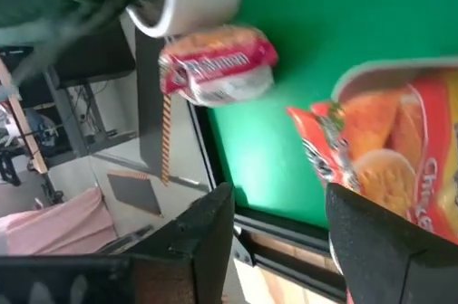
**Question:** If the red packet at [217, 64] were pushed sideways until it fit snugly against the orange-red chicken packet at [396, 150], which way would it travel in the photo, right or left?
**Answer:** right

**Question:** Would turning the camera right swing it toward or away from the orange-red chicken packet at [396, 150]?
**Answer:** toward

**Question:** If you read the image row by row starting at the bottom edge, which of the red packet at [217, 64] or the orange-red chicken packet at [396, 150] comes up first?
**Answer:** the orange-red chicken packet

